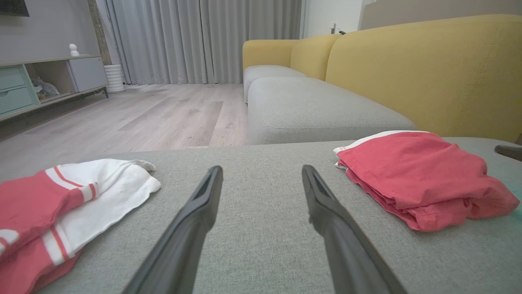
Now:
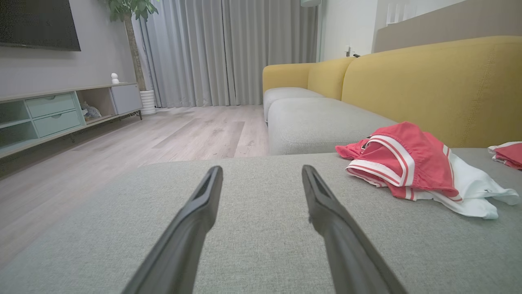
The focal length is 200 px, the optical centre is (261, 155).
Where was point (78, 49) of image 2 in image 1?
[26, 14]
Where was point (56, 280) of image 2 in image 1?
out of view
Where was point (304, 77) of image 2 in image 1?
[286, 54]
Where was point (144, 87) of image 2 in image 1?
[109, 61]
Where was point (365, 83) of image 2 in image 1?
[351, 63]
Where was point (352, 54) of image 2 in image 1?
[338, 31]
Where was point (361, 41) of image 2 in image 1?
[347, 17]
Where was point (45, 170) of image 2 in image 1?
out of view
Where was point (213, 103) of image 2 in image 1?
[189, 81]
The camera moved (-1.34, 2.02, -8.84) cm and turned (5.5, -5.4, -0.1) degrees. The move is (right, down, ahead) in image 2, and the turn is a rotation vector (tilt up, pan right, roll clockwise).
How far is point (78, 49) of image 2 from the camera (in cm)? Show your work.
In image 1: (26, 14)
Lens distortion: too large to triangulate
Depth ≈ 202.5 cm
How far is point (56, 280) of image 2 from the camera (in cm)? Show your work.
In image 1: out of view, so can't triangulate
Depth ≈ 20.0 cm
